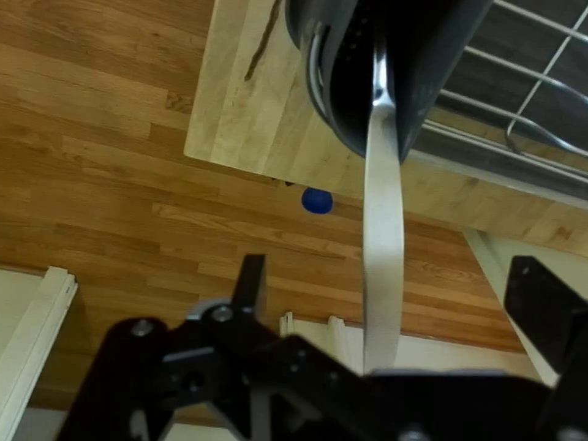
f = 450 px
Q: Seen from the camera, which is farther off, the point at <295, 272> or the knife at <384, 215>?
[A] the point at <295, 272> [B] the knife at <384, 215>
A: A
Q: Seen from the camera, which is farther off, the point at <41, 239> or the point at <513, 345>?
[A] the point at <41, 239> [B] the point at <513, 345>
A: B
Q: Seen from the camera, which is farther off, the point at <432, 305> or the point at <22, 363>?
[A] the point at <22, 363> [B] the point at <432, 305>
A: B
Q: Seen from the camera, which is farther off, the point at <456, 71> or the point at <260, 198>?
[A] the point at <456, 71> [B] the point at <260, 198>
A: B
